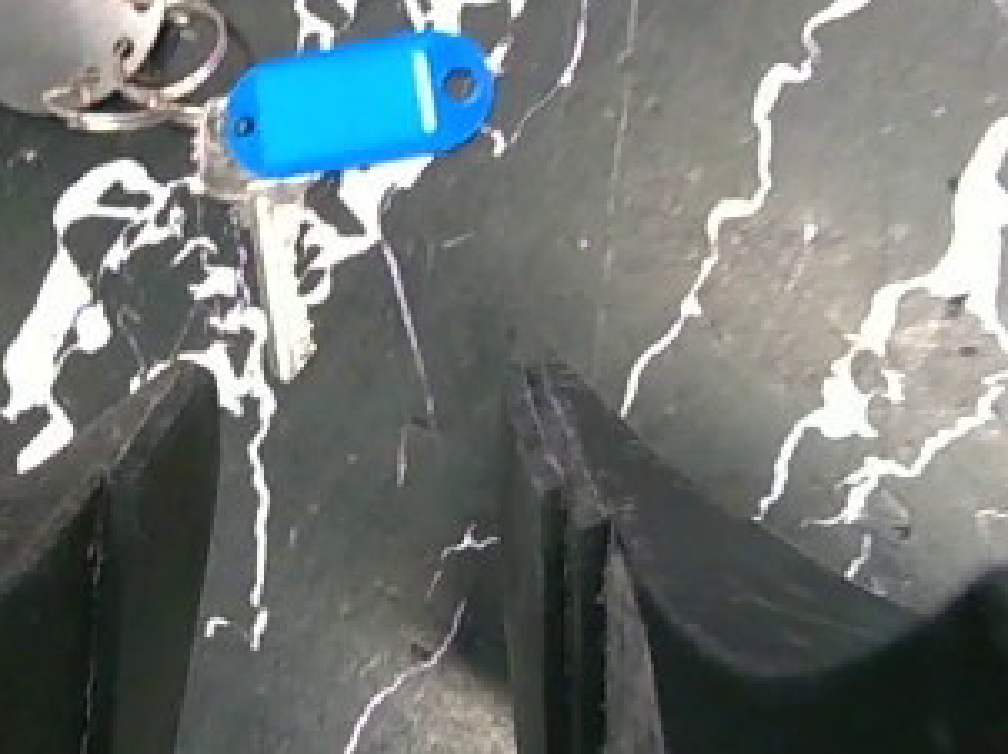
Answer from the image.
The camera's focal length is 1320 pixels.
Operator: How far is the blue key at (392,98) from where the picture was taken?
(a) 16.4 cm
(b) 23.0 cm
Robot: b
Operator: What does the blue key at (392,98) measure across?
(a) 4.0 cm
(b) 1.2 cm
(c) 2.2 cm
(d) 0.7 cm
Robot: c
Operator: Okay, and how long is the blue key at (392,98)?
(a) 2.3 cm
(b) 4.8 cm
Robot: b
